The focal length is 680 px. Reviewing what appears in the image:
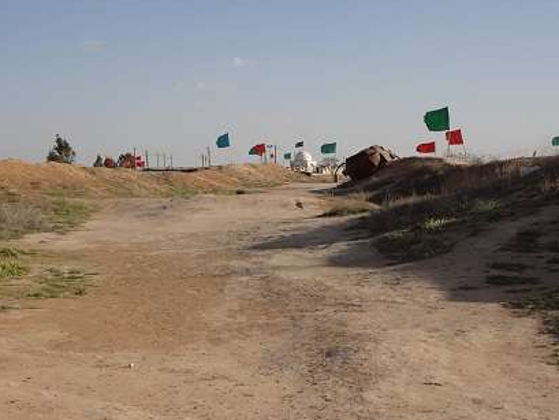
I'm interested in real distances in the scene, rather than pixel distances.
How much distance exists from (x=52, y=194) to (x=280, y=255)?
74.9 ft

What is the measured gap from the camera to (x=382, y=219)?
791 inches

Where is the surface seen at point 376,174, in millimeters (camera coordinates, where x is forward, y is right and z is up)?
(46977, 6710, 2451)

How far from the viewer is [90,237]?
856 inches

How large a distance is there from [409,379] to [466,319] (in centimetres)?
306

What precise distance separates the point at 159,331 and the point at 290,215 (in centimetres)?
1858

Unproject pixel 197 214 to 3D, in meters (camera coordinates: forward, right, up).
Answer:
(27.79, -3.32, -0.17)

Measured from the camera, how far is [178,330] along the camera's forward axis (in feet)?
30.3

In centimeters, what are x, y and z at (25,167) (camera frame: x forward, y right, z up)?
(4034, -1486, 247)

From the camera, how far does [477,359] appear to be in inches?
291

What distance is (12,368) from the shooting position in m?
7.05

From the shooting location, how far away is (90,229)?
2413cm

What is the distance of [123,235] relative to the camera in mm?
22212

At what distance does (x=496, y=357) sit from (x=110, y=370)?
13.7 feet

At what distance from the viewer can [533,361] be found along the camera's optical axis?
7.20m

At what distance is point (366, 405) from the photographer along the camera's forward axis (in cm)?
578

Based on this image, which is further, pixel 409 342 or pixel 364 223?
pixel 364 223

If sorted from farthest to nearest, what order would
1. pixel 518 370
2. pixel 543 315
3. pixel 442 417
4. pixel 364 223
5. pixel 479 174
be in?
pixel 479 174 → pixel 364 223 → pixel 543 315 → pixel 518 370 → pixel 442 417

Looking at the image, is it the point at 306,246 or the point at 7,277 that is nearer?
the point at 7,277

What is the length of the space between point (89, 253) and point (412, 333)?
11.5 m

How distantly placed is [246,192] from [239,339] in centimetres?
3385

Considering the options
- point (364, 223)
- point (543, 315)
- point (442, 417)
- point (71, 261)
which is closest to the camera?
point (442, 417)
